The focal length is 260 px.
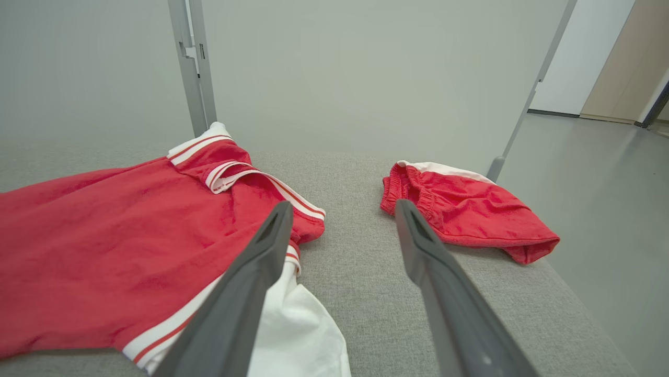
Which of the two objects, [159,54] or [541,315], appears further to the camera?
[159,54]

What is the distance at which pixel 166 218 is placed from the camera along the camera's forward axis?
259mm

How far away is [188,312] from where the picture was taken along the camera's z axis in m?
0.179

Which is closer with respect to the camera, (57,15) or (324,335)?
(324,335)

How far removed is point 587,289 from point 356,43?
1.206m

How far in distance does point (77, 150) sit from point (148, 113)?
40.7 cm

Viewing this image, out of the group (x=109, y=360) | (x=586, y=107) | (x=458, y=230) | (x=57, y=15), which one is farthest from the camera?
(x=586, y=107)

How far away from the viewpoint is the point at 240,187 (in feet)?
0.993

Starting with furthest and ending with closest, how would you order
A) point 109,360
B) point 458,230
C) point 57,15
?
point 57,15
point 458,230
point 109,360

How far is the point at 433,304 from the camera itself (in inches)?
2.81

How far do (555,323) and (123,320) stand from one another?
350mm

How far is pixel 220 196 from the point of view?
0.303 metres

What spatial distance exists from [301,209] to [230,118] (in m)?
0.583

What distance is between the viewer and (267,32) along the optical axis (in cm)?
65.3

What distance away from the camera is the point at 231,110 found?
749 mm

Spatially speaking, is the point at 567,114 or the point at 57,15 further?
the point at 567,114

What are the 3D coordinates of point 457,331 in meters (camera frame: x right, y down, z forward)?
(0.029, 0.034, 0.060)

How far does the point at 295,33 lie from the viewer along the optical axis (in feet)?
2.162

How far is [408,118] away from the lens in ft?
2.623

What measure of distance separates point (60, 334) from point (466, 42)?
0.915 m

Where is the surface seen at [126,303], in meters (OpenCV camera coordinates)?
(-0.152, 0.084, 0.184)

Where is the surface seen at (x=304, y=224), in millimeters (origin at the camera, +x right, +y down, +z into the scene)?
(-28, 35, 252)

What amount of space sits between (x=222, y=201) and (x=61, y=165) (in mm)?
264
